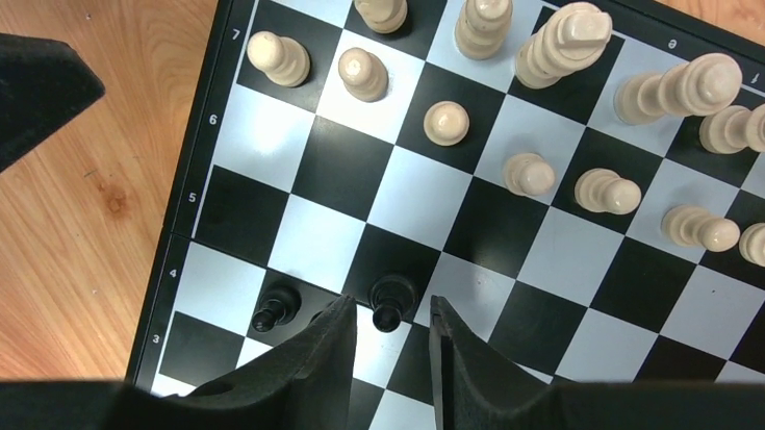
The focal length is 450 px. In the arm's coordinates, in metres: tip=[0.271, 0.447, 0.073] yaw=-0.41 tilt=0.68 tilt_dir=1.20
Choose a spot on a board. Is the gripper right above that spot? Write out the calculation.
Board: pixel (324, 202)
Going straight down, the gripper lands at: (394, 299)
Offset right in the image ≈ -0.028 m
Offset up in the image ≈ 0.032 m
Image right, in the arm's axes = (cos(yaw), sin(yaw)) = (cos(-0.41), sin(-0.41)) = (0.917, -0.399)
Image up, in the arm's axes = (-sin(yaw), cos(yaw)) = (0.399, 0.917)
Move = offset right * image right + offset up * image up = -0.028 * (0.917, -0.399) + 0.032 * (0.399, 0.917) = (-0.013, 0.041) m
New position = tip + move = (0.271, 0.447) + (-0.013, 0.041) = (0.258, 0.488) m
Distance to move = sqrt((-0.013)^2 + 0.041^2) = 0.043 m
Lined up (within 0.02 m)? 0.043 >= 0.02, so no
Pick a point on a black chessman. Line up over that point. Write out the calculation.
Black chessman: pixel (393, 292)
Going straight down, the gripper lands at: (394, 299)
Offset right in the image ≈ 0.000 m
Offset up in the image ≈ 0.000 m
Image right, in the arm's axes = (cos(yaw), sin(yaw)) = (cos(-0.41), sin(-0.41)) = (0.917, -0.399)
Image up, in the arm's axes = (-sin(yaw), cos(yaw)) = (0.399, 0.917)
Move = offset right * image right + offset up * image up = 0.000 * (0.917, -0.399) + 0.000 * (0.399, 0.917) = (0.000, 0.000) m
New position = tip + move = (0.271, 0.447) + (0.000, 0.000) = (0.271, 0.447) m
Distance to move = sqrt(0.000^2 + 0.000^2) = 0.000 m
Lined up before moving (within 0.02 m)? 0.000 < 0.02, so yes
